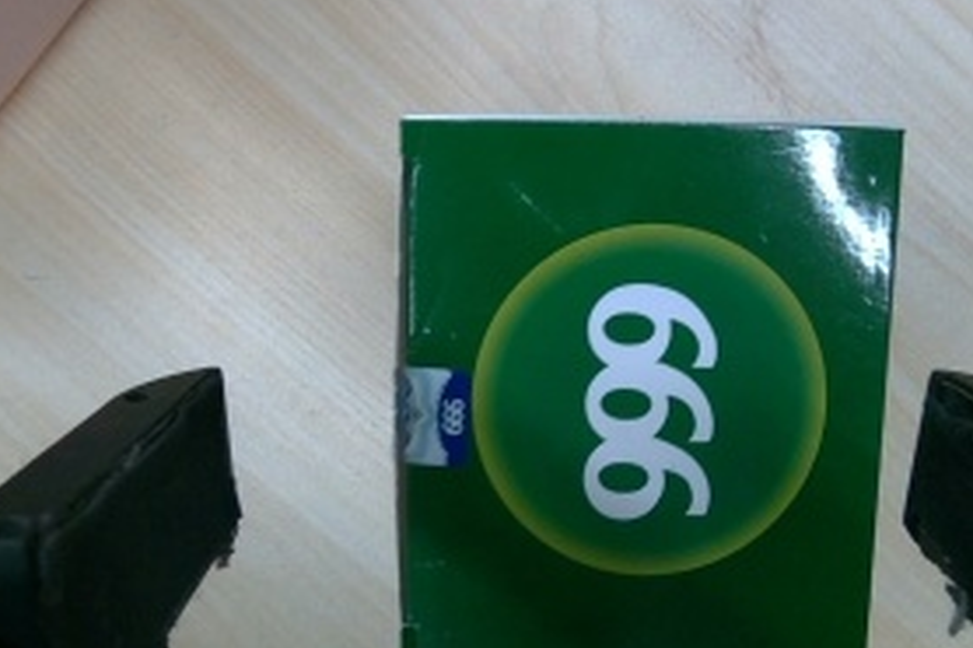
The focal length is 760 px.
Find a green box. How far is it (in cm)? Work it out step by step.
Location: (645, 260)
Edges: (399, 388), (882, 397)
Size in pixels = sqrt((882 - 399)^2 + (397 - 388)^2) = 483 px
Actual size: about 7.3 cm
Distance = focal length * actual size / size in pixels = 760 * 7.3 / 483 = 11.5 cm
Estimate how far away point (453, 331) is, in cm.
11.5
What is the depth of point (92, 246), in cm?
19.2
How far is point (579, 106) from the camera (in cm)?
18.6
